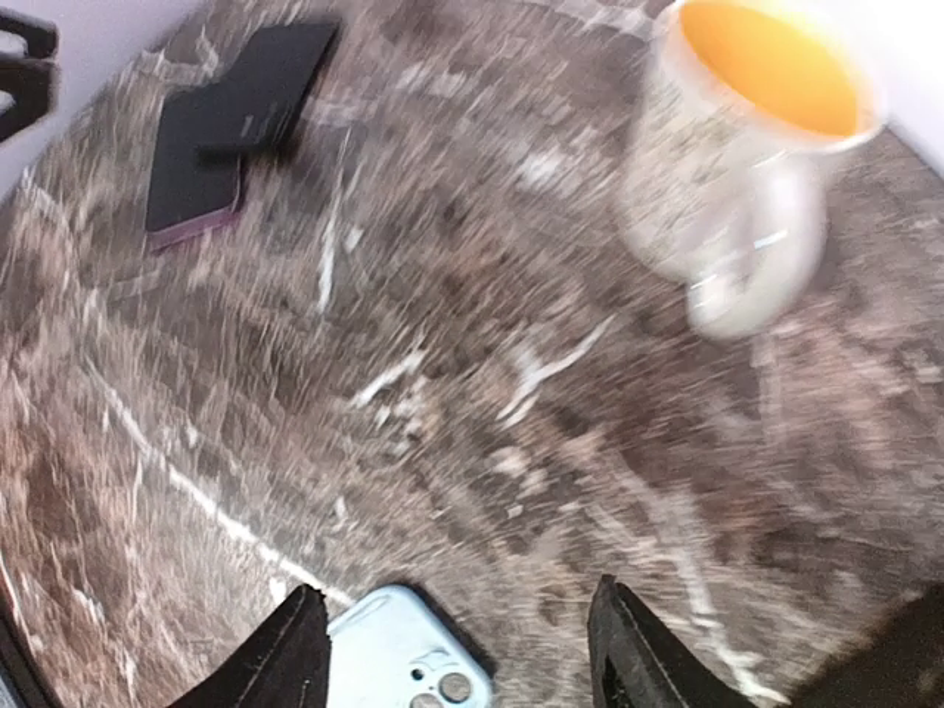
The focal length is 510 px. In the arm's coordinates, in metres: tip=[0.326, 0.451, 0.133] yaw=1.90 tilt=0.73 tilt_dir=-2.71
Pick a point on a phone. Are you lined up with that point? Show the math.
Phone: at (398, 657)
Spot straight below the gripper: (487, 550)
Gap right in the picture ≈ -0.040 m
Gap up in the picture ≈ -0.052 m
Picture right, in the arm's axes = (cos(yaw), sin(yaw)) = (cos(1.90), sin(1.90)) = (-0.323, 0.946)
Picture up, in the arm's axes = (-sin(yaw), cos(yaw)) = (-0.946, -0.323)
Move = gap right × picture right + gap up × picture up = -0.040 × (-0.323, 0.946) + (-0.052) × (-0.946, -0.323) = (0.062, -0.021) m
New position = tip + move = (0.326, 0.451) + (0.062, -0.021) = (0.388, 0.430) m
Length of the move = √(0.062² + (-0.021)²) = 0.065 m
Lined up (within 0.02 m)? 0.065 ≥ 0.02, so no
